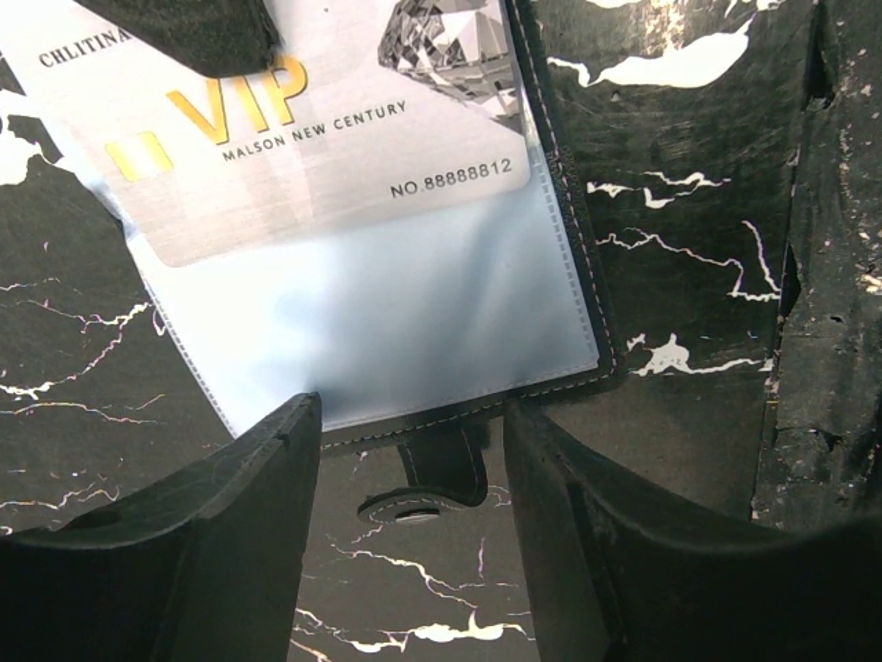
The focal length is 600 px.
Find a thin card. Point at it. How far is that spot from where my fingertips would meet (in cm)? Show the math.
Where the fingertips would meet: at (408, 407), depth ≈ 14.9 cm
Thin card: at (370, 134), depth ≈ 11.3 cm
Ahead = object depth - fingertip depth = 11.3 - 14.9 = -3.6 cm
Right of the fingertips ≈ -0.7 cm
Down from the fingertips ≈ -5.6 cm
Distance = √(ahead² + right² + down²) = √((-3.6)² + (-0.7)² + (-5.6)²) = 6.7 cm
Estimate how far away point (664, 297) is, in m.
0.133
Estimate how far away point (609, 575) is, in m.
0.068
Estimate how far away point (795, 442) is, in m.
0.158
